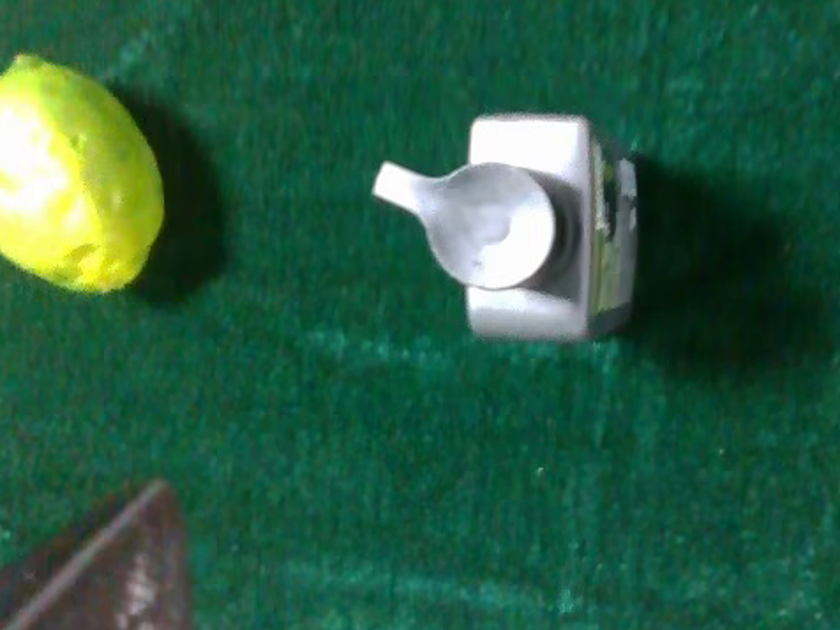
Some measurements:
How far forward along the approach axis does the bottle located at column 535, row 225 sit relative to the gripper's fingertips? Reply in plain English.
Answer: 5.5 in along the approach axis.
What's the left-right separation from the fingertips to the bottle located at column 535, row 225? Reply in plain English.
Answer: Should be 0.3 in left.
